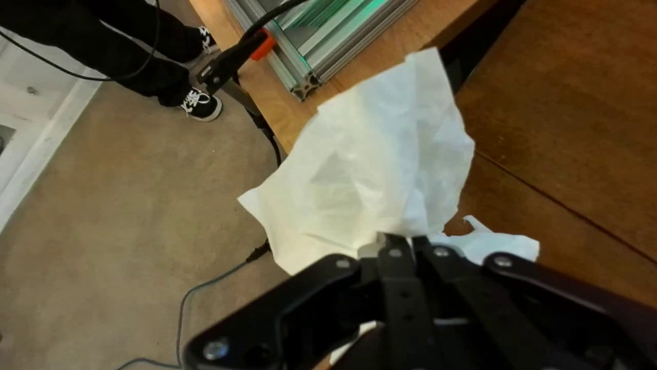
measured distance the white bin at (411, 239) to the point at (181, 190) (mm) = Not in frame.
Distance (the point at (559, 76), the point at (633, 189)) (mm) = 112
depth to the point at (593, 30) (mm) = 329
